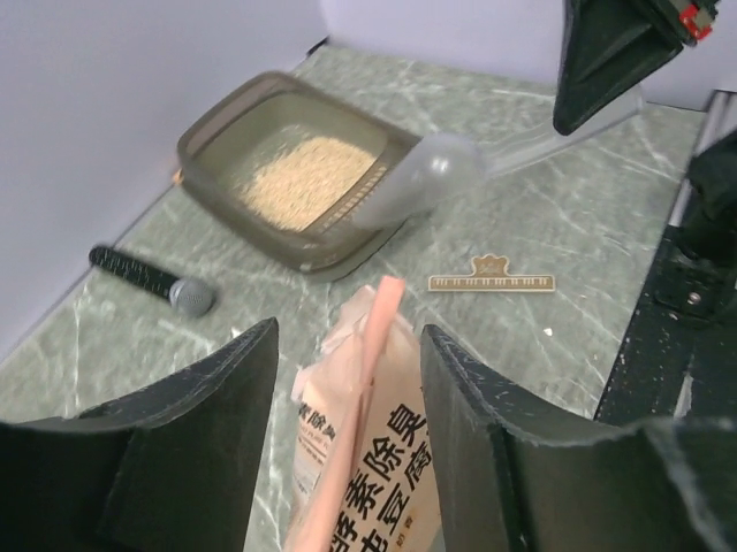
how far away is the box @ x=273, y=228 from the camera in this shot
approximately 0.558 m
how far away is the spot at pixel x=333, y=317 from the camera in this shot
approximately 0.573 m
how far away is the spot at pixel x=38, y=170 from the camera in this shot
approximately 0.608 m
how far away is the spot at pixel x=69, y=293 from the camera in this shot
approximately 0.686 m
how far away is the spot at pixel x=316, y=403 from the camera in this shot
approximately 0.314 m
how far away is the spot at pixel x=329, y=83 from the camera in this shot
approximately 0.858 m
